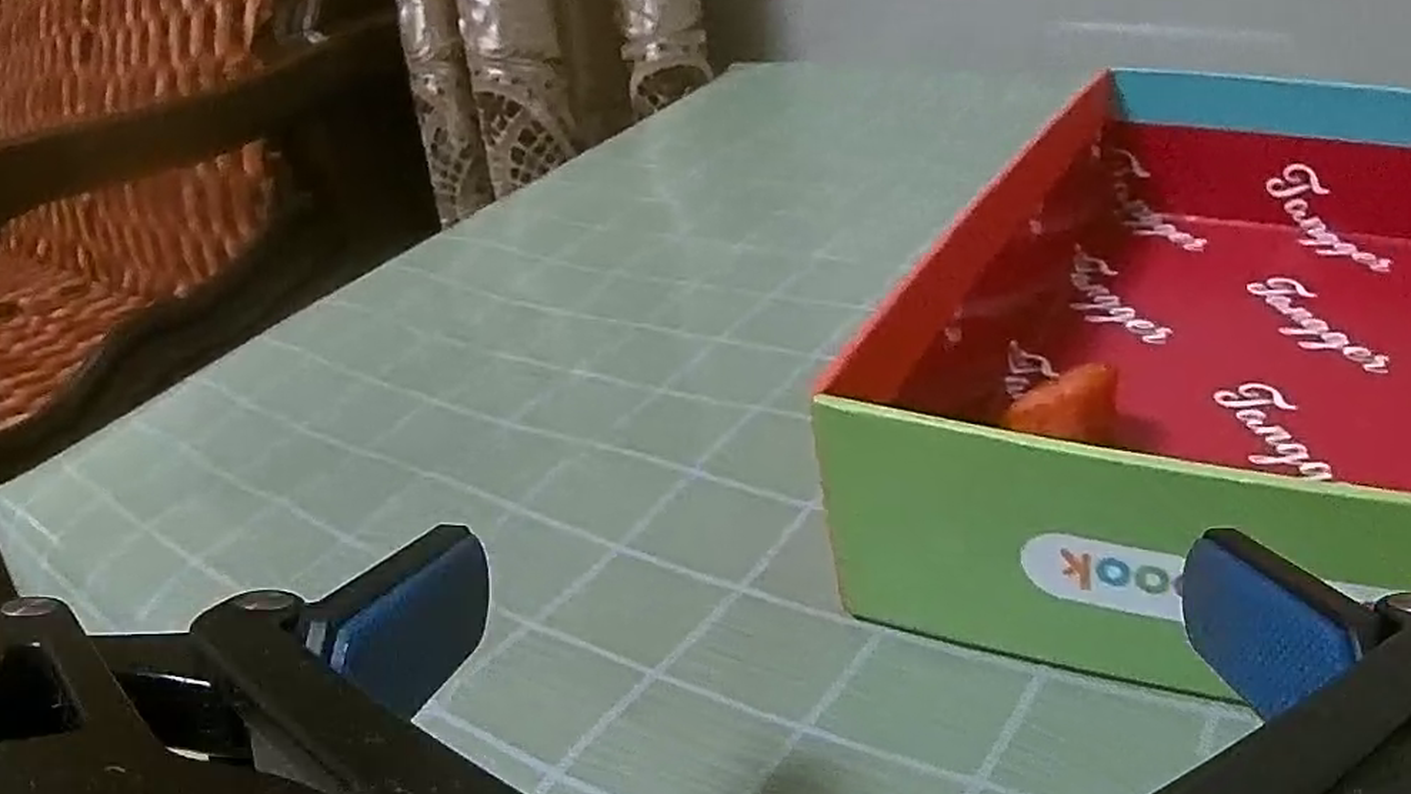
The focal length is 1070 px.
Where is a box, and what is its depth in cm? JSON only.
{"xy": [1358, 314], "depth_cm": 32.2}
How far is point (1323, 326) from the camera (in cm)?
31.8
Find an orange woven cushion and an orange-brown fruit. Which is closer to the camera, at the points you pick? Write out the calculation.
Orange woven cushion: at (34, 320), depth ≈ 89.3 cm
Orange-brown fruit: at (1073, 404), depth ≈ 25.8 cm
Depths: 25.8 < 89.3
Answer: orange-brown fruit
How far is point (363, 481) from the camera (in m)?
0.302
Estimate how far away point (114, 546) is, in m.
0.275
